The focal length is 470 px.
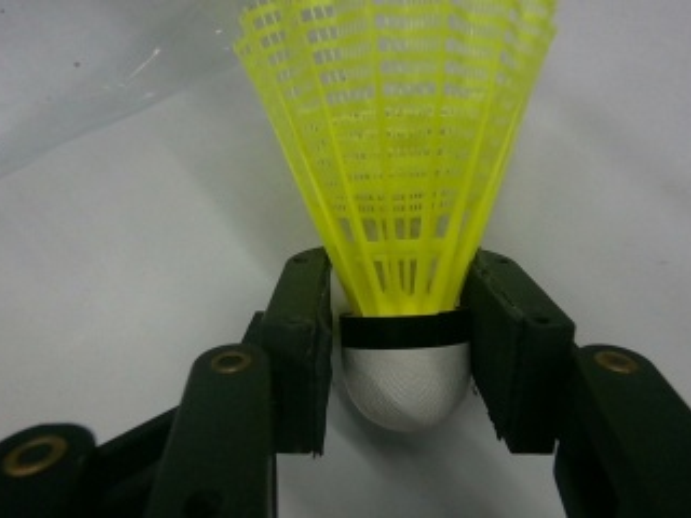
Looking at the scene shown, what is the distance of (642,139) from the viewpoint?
0.430 ft

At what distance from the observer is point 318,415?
2.83 inches

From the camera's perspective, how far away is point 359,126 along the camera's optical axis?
0.07m

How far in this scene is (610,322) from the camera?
113 mm

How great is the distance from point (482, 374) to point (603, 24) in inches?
5.02

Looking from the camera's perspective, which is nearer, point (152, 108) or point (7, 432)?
point (7, 432)

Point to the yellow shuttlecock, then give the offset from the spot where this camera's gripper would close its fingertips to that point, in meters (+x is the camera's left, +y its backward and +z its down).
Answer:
[391,162], offset (0.005, 0.039, -0.021)

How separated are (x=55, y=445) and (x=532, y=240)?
10.8 cm

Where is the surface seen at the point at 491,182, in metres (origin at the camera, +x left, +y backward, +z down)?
(-0.024, -0.076, -0.013)

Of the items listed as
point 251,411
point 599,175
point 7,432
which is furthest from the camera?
point 599,175

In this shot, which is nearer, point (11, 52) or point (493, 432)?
point (493, 432)

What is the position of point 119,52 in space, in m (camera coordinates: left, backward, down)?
(0.065, -0.136, -0.059)

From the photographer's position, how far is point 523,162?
0.13 metres

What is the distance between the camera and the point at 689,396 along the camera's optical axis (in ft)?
0.35

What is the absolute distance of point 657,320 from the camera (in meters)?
0.11

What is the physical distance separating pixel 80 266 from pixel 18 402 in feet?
0.11

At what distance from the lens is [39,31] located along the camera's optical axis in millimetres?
138

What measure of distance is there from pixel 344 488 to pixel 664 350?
8.3 centimetres
